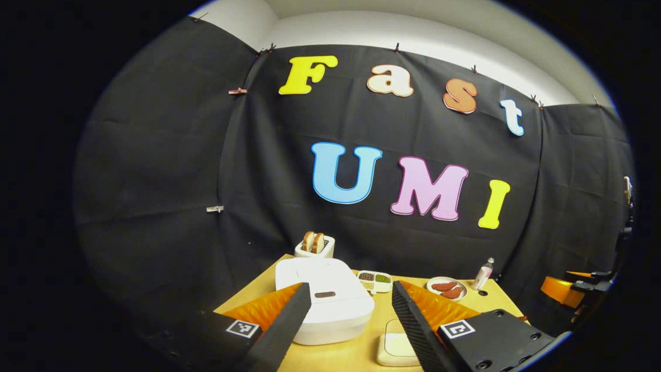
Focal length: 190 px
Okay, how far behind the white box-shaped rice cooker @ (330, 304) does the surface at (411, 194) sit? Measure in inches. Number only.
18
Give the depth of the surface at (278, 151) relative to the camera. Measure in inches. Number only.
36
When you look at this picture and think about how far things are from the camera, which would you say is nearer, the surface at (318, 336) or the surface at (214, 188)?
surface at (318, 336)
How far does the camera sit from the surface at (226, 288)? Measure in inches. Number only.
33
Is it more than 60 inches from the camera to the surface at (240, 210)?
No
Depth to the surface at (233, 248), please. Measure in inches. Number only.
36
